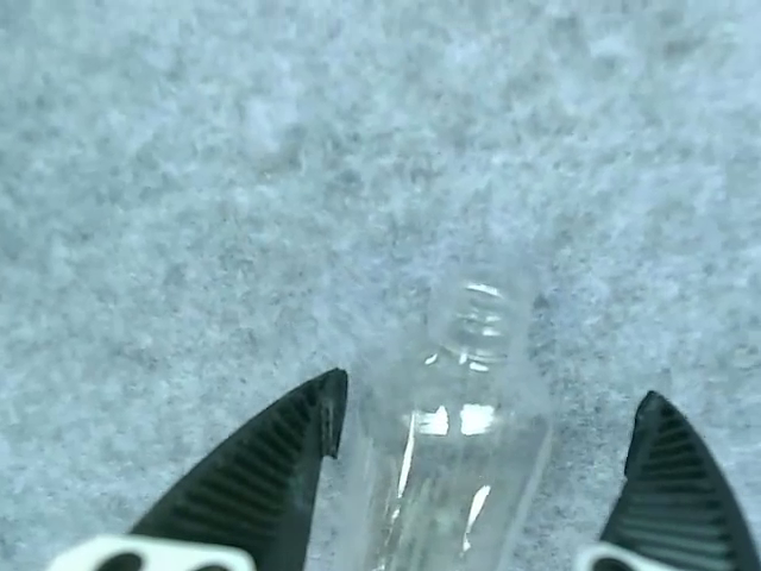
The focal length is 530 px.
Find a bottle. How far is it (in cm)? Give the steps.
Pixel: (453, 419)
Edges: (354, 411), (550, 432)
Span in pixels = √((550 − 354)² + (432 − 411)²) = 197 px
Actual span ≈ 5.2 cm
Distance from the camera = focal length × actual span / span in pixels = 530 × 5.2 / 197 = 14.0 cm
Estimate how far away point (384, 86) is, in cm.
10.9
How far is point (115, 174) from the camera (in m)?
0.12
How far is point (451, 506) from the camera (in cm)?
14.5
